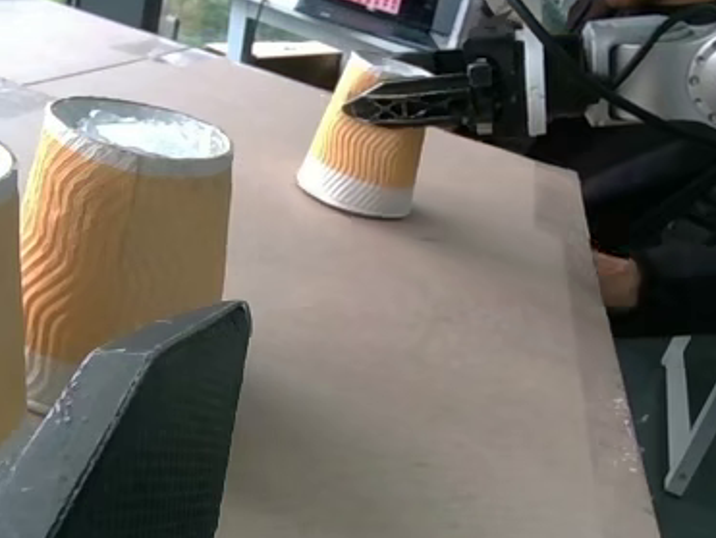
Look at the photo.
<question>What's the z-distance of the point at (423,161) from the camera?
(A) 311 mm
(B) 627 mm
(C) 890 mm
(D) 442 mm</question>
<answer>B</answer>
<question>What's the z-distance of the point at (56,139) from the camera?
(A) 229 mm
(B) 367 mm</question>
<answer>A</answer>
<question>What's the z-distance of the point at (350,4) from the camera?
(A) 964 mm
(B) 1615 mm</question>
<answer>B</answer>
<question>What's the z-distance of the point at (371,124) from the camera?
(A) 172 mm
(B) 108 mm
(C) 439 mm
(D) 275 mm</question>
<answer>C</answer>
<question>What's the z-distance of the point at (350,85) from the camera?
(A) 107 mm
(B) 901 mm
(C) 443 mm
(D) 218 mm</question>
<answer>C</answer>
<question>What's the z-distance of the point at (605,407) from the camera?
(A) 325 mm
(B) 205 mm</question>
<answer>A</answer>
